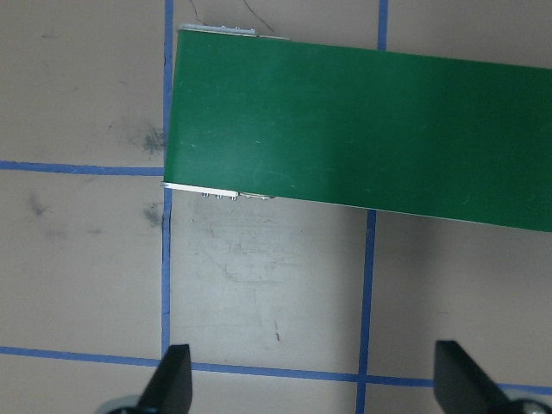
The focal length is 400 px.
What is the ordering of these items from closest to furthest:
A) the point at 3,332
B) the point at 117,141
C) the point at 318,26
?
the point at 318,26 < the point at 117,141 < the point at 3,332

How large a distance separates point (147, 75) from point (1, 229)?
0.881ft

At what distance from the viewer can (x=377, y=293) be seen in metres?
0.467

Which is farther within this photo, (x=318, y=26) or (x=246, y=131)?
(x=318, y=26)

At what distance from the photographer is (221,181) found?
1.311ft

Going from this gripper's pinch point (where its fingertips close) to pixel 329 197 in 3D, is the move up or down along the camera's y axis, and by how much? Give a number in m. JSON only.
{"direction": "up", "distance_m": 0.067}

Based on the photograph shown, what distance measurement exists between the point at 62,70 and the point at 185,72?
0.186m

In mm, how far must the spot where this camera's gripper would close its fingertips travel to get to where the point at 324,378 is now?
355

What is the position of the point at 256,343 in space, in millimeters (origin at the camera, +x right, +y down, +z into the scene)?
(-28, 167, 484)

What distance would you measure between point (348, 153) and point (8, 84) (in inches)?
16.52

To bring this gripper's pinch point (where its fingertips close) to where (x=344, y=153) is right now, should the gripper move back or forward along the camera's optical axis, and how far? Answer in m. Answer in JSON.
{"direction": "forward", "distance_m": 0.229}

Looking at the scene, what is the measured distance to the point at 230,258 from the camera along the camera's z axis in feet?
1.568

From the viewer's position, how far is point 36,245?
0.497 metres

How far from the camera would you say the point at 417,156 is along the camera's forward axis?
384 mm

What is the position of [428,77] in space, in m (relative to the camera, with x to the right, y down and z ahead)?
(0.141, -0.123, 0.379)

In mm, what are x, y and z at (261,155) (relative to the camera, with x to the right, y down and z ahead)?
(-18, -50, 396)

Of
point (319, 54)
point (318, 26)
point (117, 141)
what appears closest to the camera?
point (319, 54)

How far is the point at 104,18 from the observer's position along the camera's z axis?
18.40 inches

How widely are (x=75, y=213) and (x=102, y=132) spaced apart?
105mm

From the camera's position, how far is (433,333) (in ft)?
1.527

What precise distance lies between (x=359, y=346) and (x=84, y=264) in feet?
1.146

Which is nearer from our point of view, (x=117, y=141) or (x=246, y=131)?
(x=246, y=131)

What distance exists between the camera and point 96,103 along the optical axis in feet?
1.563

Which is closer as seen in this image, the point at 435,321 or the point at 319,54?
the point at 319,54

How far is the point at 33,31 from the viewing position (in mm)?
475

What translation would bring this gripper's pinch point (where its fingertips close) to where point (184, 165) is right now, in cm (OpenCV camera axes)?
(-10.8, -10.0, 24.2)

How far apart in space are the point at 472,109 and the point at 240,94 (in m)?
0.223
